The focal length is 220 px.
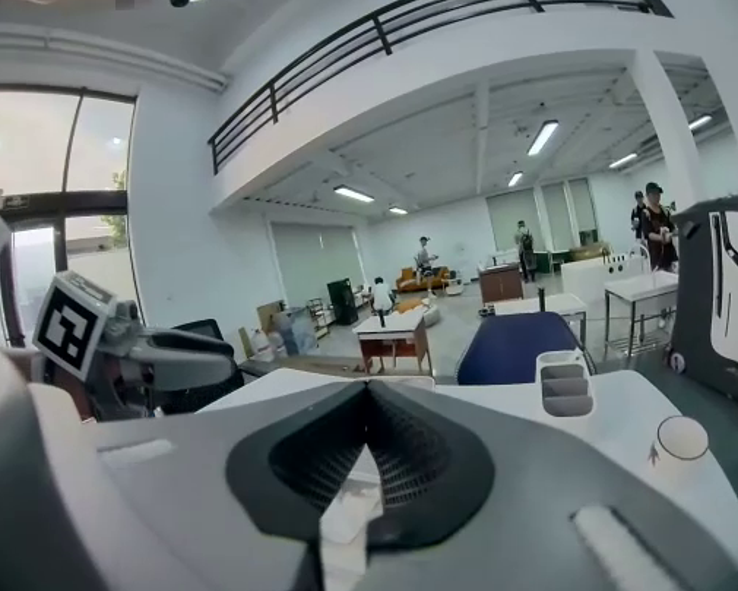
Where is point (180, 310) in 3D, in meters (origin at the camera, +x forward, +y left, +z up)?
(2.409, 2.488, -0.256)

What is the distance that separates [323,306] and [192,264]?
110.26 inches

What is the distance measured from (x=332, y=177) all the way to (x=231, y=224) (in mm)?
1824

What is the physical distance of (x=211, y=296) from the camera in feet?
9.238

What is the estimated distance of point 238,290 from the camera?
3227 mm

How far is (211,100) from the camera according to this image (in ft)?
8.109

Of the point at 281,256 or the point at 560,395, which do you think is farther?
the point at 281,256

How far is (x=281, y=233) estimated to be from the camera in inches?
161.09

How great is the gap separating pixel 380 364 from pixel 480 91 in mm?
2918

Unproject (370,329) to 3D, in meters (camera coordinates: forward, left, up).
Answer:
(2.006, -0.013, -0.315)

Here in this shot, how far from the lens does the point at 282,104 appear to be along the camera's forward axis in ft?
6.371

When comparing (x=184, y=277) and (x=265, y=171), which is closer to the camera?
(x=265, y=171)

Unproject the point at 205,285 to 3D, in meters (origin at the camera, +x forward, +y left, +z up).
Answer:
(2.743, 2.347, 0.093)

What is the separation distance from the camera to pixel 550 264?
4.335 metres

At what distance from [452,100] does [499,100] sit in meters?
0.574

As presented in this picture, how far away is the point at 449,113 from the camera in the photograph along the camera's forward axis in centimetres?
189.4

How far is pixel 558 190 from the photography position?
12.996 ft

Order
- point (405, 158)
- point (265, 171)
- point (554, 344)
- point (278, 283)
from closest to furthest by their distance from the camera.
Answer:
point (554, 344) < point (265, 171) < point (405, 158) < point (278, 283)

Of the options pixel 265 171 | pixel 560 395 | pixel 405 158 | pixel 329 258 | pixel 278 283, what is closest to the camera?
pixel 560 395

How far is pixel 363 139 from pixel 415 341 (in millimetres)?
2329

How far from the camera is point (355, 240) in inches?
233.17

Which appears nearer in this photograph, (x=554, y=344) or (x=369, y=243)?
(x=554, y=344)

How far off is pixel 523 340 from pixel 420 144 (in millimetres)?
2962
